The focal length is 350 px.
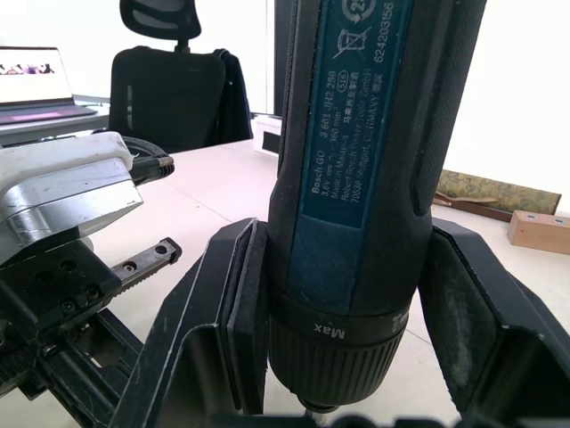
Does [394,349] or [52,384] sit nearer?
[394,349]

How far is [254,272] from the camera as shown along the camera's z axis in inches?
2.73

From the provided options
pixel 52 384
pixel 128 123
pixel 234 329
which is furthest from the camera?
pixel 128 123

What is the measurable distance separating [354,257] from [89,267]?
0.114m

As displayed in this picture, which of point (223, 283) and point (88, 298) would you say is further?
point (88, 298)

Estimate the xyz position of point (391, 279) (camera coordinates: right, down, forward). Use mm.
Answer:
(22, 14, 72)

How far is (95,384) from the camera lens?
122mm

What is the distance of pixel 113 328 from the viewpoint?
5.52 inches

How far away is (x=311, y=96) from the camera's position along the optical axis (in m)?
0.064

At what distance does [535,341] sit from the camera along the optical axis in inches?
2.14

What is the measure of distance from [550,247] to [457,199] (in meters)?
0.135

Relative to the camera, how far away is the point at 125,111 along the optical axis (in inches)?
39.32

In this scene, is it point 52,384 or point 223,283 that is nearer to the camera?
point 223,283

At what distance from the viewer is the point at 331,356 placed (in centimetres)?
8.0

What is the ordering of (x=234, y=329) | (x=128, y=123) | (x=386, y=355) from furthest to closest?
(x=128, y=123) → (x=386, y=355) → (x=234, y=329)

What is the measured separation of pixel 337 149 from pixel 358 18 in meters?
0.022

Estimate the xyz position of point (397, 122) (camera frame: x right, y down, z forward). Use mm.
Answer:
(19, -16, 60)

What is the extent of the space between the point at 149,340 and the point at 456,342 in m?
0.057

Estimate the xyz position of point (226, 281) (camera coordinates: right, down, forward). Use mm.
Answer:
(-11, 13, 64)

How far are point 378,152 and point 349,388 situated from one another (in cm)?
5.9

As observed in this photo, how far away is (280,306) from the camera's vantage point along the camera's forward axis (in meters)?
0.080

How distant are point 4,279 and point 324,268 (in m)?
0.114

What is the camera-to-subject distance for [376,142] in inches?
2.42
